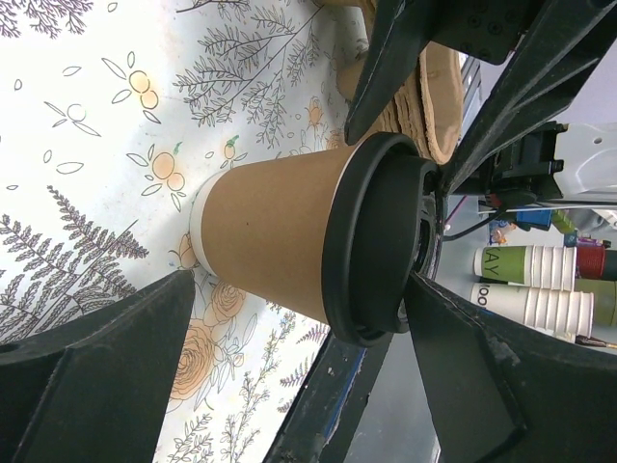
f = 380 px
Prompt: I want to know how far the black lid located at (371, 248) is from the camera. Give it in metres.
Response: 0.126 metres.

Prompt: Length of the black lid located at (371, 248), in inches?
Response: 3.1 inches.

